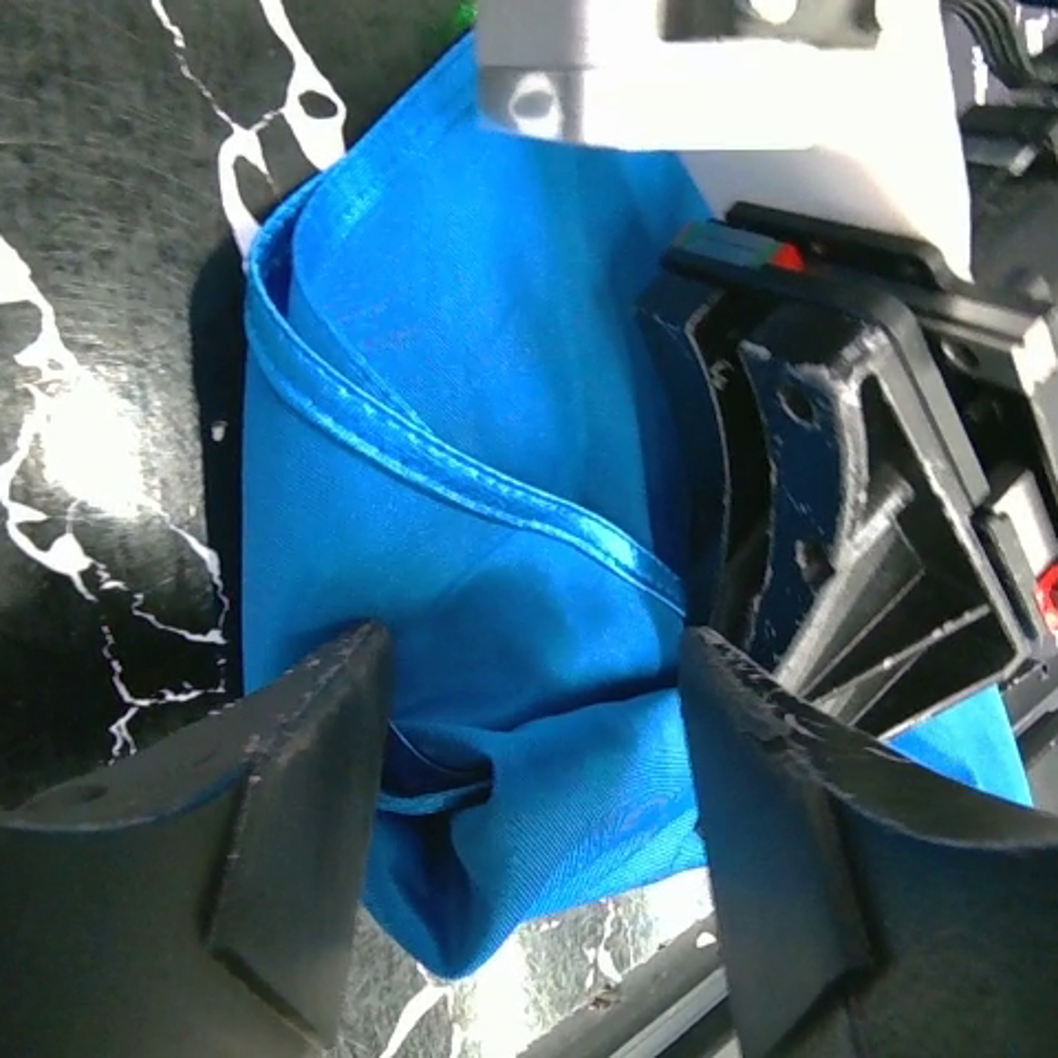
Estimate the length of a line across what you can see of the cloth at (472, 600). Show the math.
Physical size: about 16.1 cm
Endpoints: (472, 54), (472, 968)
Size in pixels = 968 - 54 = 914 px
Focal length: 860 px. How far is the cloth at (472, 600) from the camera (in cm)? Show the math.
Distance = focal length * physical size / size in pixels = 860 * 16.1 / 914 = 15.1 cm
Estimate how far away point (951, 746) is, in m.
0.191
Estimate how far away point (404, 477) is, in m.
0.144
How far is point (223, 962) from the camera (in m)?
0.070
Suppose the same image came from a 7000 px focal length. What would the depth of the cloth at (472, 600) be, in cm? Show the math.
Distance = focal length * physical size / size in pixels = 7000 * 16.1 / 914 = 123.3 cm
